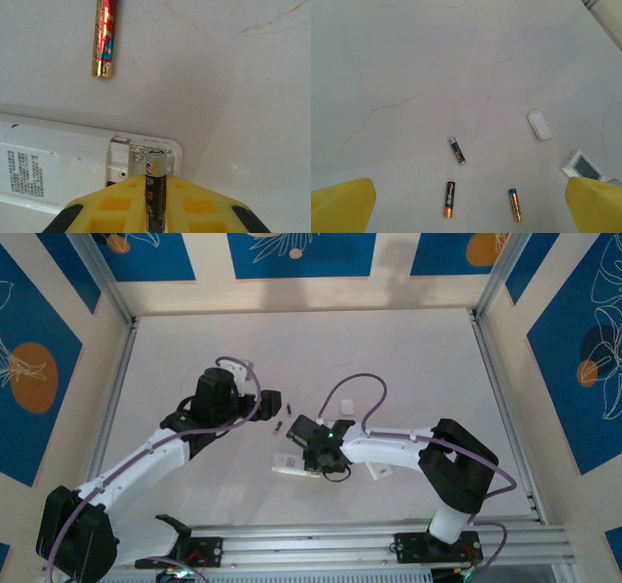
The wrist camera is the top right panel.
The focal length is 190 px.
<question>Where is the gold battery near [515, 205] vertically relative to where my hand is pointing, in the wrist camera image? Roughly is fine. Tell me briefly.</question>
<answer>0.15 m down in the wrist view.</answer>
<question>how much do i slide the jaws over and up or down so they're lined up on the black-and-orange battery near [450, 199]
Roughly is fine. Tell me briefly.</question>
<answer>Shift it 0.02 m left and 0.13 m down.</answer>
<question>In the direction the gripper is pointing, how far off is the gold battery near [515, 205]? Roughly is fine. Tell me briefly.</question>
<answer>0.12 m.</answer>
<question>Find the left/right offset of the gold battery near [515, 205] relative to the tips of the gripper. Roughly is fine. Tell me briefly.</question>
<answer>Something like 0.07 m right.</answer>
<question>can u tell if the white cover plate near [541, 124] is left or right of gripper
Tell me briefly.</question>
<answer>Confirmed: right.</answer>
